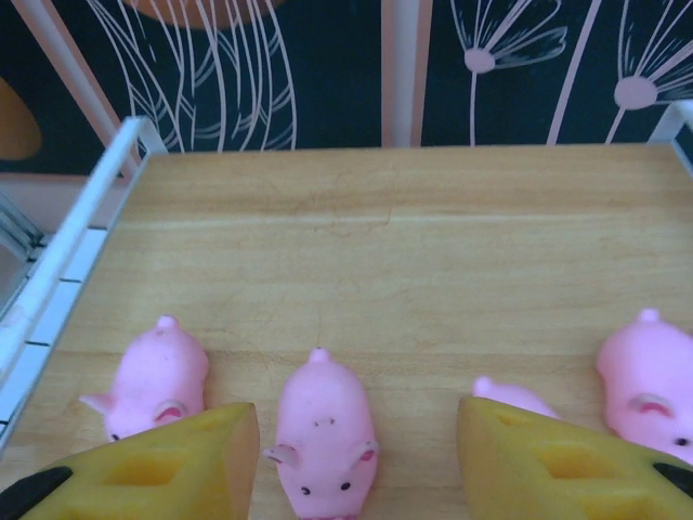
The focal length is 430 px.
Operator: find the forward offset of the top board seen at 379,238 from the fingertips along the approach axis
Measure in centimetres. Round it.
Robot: 12
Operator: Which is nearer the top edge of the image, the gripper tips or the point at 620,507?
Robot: the gripper tips
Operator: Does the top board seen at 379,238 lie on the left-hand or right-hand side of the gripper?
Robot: right
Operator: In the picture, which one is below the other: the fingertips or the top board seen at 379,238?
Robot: the fingertips
